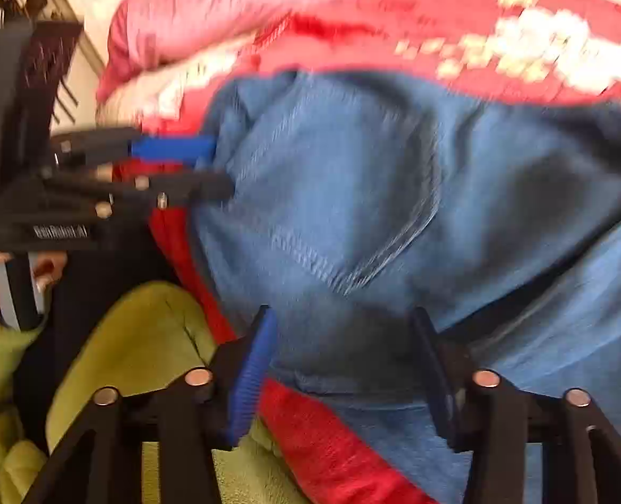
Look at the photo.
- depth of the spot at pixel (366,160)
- That's 17.5 centimetres.
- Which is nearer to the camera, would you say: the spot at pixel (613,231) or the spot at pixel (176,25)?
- The nearer one is the spot at pixel (613,231).
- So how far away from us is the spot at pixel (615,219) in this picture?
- Roughly 8.6 centimetres.
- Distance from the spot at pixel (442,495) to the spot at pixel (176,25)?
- I'd say 65.1 centimetres.
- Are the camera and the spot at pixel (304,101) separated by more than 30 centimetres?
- no
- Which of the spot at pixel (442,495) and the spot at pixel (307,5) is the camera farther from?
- The spot at pixel (307,5), by depth.
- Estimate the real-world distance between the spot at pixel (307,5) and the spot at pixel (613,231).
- Approximately 56.9 centimetres.
